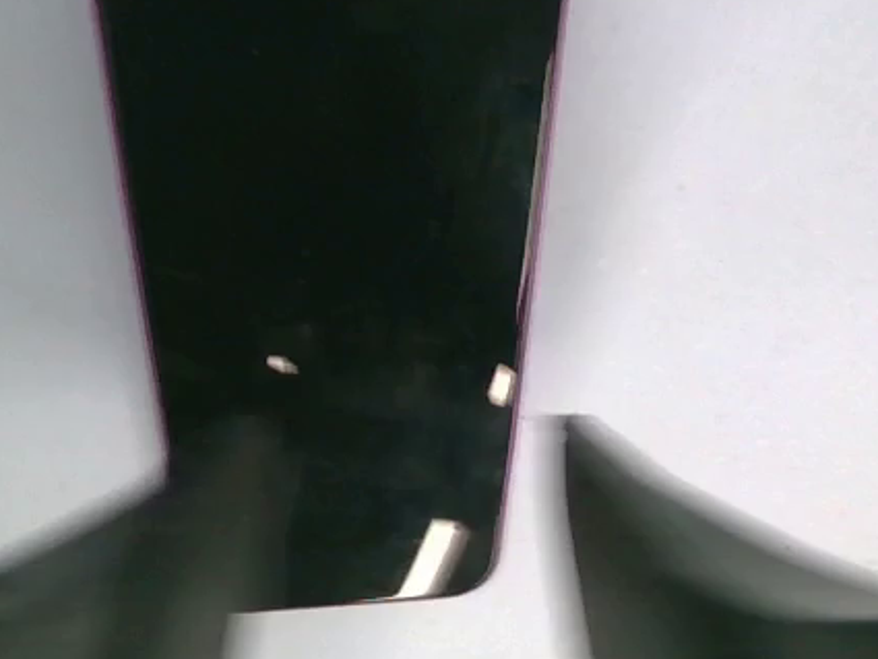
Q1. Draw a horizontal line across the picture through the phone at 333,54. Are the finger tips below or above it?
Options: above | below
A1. below

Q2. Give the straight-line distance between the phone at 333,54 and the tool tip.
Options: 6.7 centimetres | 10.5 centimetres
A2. 6.7 centimetres

